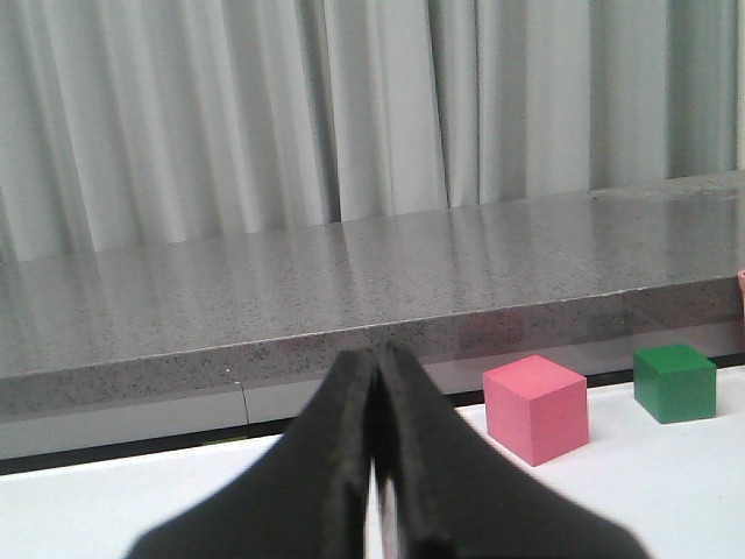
Q: Given the green cube at <673, 377>, is the pink cube at <537, 398> left or right of it in the image?
A: left
Q: Is the gripper opening of 40 mm wide enough to fit around the pink cube at <537, 398>? Write 1 for yes and 0 for no.
A: 0
